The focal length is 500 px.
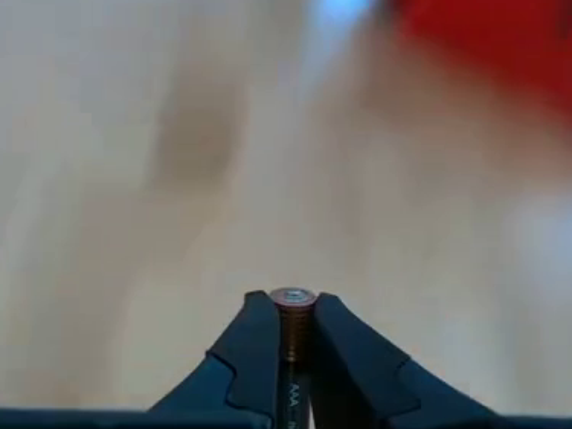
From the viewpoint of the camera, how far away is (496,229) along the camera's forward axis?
0.369 metres

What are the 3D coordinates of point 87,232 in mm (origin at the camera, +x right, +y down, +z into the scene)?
(-91, 8, 219)

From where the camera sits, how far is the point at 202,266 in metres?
0.241

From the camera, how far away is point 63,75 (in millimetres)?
245

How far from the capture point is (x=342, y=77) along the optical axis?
1.163 ft

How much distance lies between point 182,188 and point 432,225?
173 millimetres

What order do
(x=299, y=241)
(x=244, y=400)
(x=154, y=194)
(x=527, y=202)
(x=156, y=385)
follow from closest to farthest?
1. (x=244, y=400)
2. (x=156, y=385)
3. (x=154, y=194)
4. (x=299, y=241)
5. (x=527, y=202)

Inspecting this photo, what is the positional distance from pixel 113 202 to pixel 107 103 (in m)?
0.057

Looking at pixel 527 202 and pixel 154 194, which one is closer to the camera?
pixel 154 194

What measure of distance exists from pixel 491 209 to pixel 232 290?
0.222m

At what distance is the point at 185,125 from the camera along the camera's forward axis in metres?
0.271

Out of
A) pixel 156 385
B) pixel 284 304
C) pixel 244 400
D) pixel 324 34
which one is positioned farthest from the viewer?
pixel 324 34

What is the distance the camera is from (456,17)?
415 mm

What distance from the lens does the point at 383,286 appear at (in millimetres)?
294

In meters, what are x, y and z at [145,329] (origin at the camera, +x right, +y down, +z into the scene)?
(-0.063, 0.051, 0.215)

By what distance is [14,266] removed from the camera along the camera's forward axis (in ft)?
0.645

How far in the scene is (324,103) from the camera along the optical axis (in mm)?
334

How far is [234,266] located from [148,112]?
3.75 inches

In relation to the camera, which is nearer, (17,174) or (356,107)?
(17,174)

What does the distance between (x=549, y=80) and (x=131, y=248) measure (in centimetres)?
40.9

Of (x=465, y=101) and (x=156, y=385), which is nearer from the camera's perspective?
(x=156, y=385)

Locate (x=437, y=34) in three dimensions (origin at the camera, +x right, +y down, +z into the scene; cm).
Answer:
(12.2, -14.7, 42.7)

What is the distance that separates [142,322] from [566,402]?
27.9 centimetres
